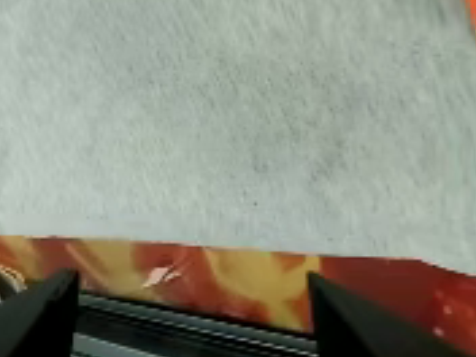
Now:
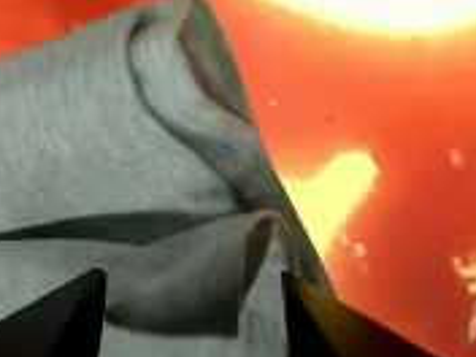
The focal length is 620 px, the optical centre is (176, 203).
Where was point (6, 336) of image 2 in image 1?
on the gripper
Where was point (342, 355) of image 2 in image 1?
on the gripper
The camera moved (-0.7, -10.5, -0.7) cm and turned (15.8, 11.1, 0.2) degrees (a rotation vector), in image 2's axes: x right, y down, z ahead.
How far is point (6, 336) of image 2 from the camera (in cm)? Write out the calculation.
In image 1: it moves with the camera, so can't triangulate
Estimated depth ≈ 12.0 cm
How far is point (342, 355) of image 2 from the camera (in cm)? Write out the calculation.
In image 1: it moves with the camera, so can't triangulate
Estimated depth ≈ 11.7 cm
